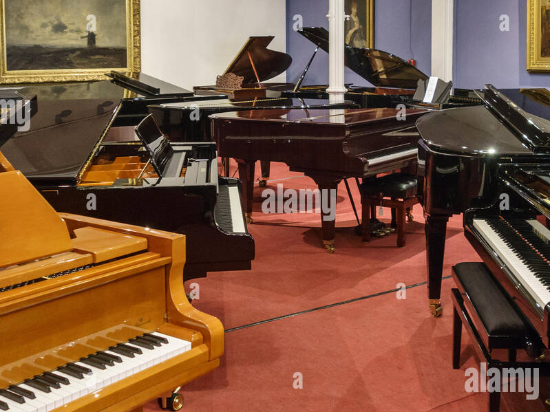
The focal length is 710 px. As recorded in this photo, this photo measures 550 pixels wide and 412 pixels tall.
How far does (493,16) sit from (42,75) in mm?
6288

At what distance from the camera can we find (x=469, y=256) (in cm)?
538

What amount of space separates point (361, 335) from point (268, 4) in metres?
9.61

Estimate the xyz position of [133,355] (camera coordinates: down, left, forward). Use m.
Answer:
(0.40, 0.38, 1.91)

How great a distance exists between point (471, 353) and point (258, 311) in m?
1.32

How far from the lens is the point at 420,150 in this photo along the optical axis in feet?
13.7

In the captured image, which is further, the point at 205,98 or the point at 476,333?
the point at 205,98

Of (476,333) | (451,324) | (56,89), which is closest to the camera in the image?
(476,333)

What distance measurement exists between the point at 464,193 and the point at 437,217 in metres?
0.32

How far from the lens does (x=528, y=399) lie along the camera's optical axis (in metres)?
3.11

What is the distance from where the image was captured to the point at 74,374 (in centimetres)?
179

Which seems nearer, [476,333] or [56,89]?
[476,333]

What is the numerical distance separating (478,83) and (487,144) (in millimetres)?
5970

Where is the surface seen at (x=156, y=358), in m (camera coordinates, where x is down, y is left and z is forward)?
(0.41, 0.32, 1.90)

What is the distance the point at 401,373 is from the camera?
11.2 ft

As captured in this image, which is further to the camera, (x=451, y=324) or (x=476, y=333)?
(x=451, y=324)

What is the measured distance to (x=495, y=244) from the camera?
311 centimetres

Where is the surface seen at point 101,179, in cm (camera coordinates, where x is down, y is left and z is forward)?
(-13, 87, 363)

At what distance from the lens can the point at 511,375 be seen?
2569 mm

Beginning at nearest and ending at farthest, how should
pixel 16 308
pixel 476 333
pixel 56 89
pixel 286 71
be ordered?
pixel 16 308
pixel 476 333
pixel 56 89
pixel 286 71

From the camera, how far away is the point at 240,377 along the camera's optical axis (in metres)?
3.40

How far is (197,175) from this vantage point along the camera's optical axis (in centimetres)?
331

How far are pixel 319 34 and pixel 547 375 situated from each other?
6.43 meters
